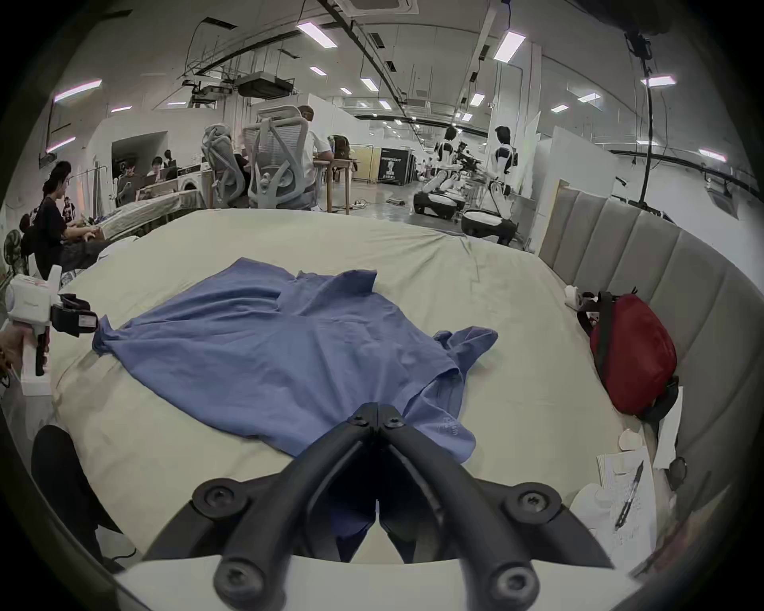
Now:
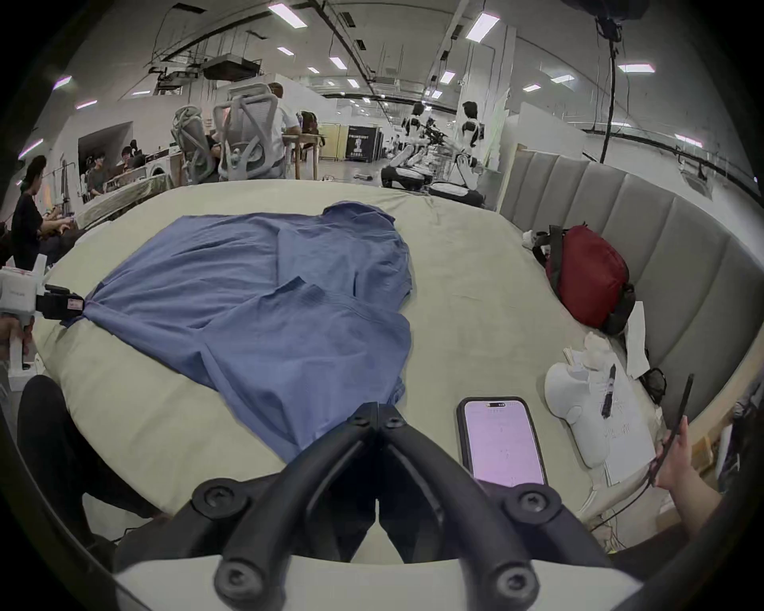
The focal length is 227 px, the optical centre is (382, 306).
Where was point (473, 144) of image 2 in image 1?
[506, 171]
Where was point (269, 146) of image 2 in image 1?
[300, 172]
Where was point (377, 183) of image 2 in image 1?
[409, 208]
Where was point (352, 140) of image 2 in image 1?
[385, 162]
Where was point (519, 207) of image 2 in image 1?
[561, 253]
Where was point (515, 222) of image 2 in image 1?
[556, 269]
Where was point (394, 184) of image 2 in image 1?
[426, 210]
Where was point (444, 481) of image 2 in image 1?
on the gripper
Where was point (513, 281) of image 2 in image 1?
[558, 365]
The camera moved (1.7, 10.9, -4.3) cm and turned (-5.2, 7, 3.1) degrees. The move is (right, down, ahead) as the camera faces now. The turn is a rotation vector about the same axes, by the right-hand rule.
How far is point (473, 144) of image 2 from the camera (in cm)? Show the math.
Same point in image 1: (506, 171)
Lens distortion: too large to triangulate
Estimated depth ≈ 220.8 cm
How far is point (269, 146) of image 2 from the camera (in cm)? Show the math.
Same point in image 1: (300, 172)
Lens distortion: too large to triangulate
Estimated depth ≈ 117.7 cm
